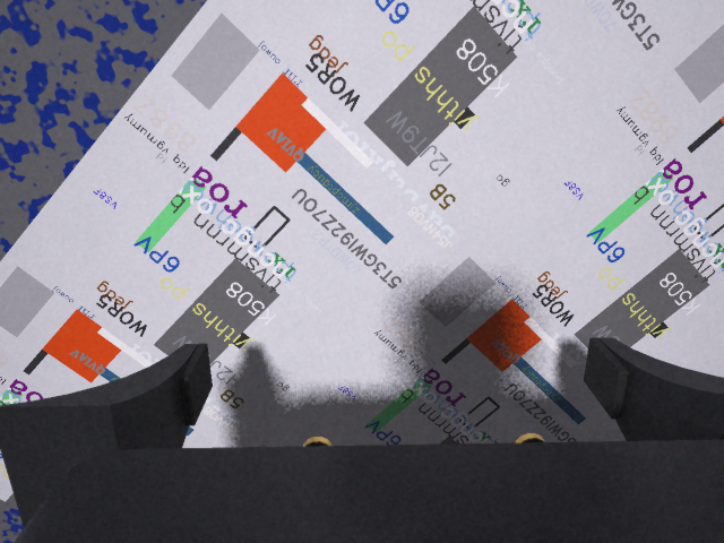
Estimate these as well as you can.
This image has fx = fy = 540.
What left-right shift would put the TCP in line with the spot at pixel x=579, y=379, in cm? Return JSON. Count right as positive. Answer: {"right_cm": 6.7}
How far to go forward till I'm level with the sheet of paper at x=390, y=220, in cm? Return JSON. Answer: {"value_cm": 3.7}
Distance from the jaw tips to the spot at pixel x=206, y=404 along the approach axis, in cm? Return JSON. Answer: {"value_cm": 3.7}
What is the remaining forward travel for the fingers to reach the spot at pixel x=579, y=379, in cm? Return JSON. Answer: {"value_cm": 3.9}
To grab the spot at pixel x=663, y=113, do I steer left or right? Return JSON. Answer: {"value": "right"}
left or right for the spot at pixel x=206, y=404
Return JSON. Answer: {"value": "left"}
